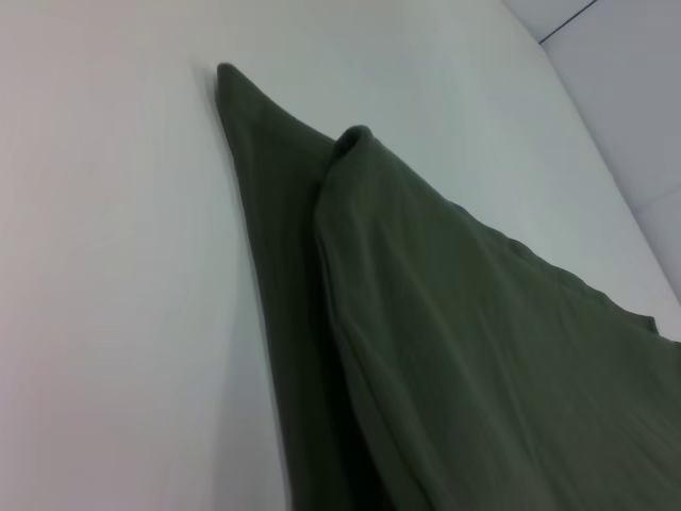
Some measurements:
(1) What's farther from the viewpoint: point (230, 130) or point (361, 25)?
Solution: Probably point (361, 25).
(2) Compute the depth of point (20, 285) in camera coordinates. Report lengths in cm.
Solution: About 16.1 cm from the camera.
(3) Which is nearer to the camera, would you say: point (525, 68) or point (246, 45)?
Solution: That would be point (246, 45).
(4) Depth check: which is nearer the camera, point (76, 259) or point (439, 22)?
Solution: Point (76, 259) is nearer.
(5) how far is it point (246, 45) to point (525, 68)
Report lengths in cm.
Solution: Roughly 70.5 cm in a straight line.
